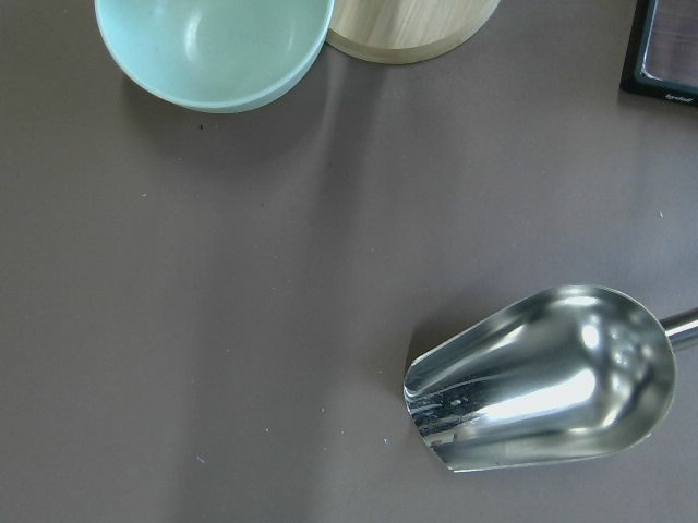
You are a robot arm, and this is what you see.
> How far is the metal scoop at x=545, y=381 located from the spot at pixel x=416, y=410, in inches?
around 3.1 in
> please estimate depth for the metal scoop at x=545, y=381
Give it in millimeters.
around 295 mm
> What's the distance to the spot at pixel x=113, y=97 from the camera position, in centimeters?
around 33.7 cm
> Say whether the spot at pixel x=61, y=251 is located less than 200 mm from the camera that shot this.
no
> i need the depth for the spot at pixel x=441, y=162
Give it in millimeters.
around 327 mm
